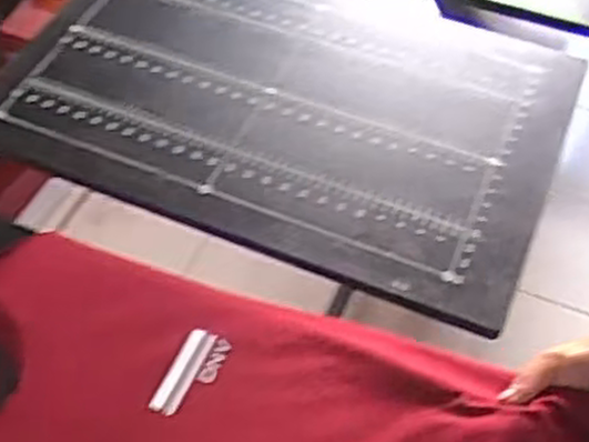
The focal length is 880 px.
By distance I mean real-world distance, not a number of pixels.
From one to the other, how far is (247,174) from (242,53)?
0.615 ft

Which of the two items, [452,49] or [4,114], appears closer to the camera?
[4,114]

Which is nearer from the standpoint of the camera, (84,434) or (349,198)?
(84,434)

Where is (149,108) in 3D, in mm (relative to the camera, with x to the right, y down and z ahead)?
(-161, -125, 968)

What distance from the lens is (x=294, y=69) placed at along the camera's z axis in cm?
101.2

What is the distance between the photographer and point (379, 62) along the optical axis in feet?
3.374

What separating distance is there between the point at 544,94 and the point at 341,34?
0.794 ft

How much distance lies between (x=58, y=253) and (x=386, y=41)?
48.0 centimetres

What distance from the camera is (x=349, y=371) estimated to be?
755mm

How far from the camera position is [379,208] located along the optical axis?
885 millimetres

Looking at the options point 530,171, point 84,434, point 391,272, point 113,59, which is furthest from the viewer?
point 113,59

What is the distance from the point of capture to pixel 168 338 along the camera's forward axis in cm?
76.9

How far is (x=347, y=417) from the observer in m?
0.726

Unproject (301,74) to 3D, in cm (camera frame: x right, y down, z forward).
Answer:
(0.7, -16.6, 100.8)

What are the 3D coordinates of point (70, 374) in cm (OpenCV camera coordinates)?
(-19.1, 13.1, 73.9)

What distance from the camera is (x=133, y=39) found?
104.7 cm

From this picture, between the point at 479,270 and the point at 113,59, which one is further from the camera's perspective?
the point at 113,59

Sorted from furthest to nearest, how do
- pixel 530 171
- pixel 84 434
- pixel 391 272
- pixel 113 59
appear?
pixel 113 59 > pixel 530 171 > pixel 391 272 > pixel 84 434

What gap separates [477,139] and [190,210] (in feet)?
1.062

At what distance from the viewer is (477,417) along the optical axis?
2.354 ft

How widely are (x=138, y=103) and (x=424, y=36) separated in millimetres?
352

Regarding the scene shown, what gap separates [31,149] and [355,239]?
0.358 meters

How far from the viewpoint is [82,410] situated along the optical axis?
722 millimetres
